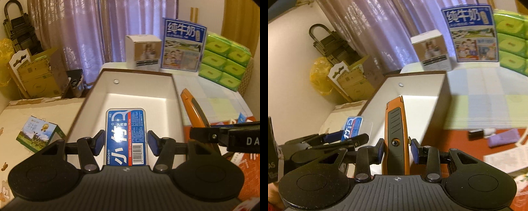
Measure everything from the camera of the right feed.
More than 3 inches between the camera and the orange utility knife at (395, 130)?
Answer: Yep.
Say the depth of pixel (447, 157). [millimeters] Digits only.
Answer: 83
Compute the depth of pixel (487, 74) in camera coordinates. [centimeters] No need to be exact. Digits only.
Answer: 39
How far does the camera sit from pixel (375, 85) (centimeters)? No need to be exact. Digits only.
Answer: 120
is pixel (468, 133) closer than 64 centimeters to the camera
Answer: Yep.
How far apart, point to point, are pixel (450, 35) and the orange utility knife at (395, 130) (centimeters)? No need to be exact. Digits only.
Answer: 53
